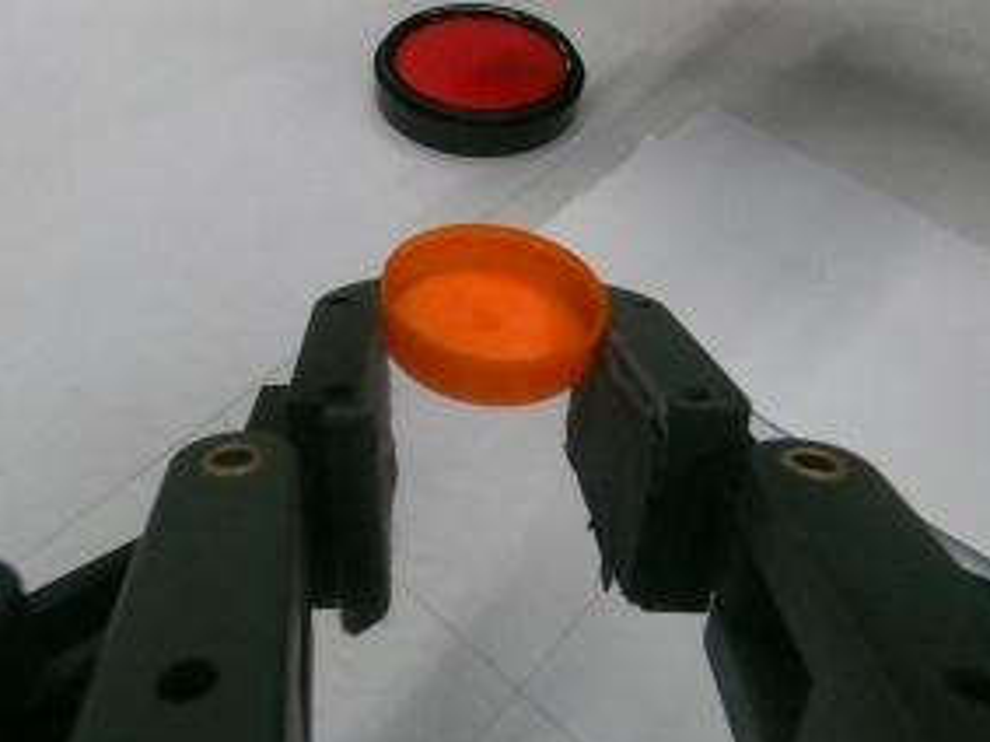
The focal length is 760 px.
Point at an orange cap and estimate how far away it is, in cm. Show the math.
Position in the image: (495, 316)
Endpoints: (383, 315), (606, 315)
Apparent span = 606 - 383 = 223 px
Physical span ≈ 3.1 cm
Depth = focal length * physical span / apparent span = 760 * 3.1 / 223 = 10.6 cm
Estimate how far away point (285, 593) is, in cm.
6.1
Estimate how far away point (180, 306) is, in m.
0.20
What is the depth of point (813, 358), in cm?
19.8
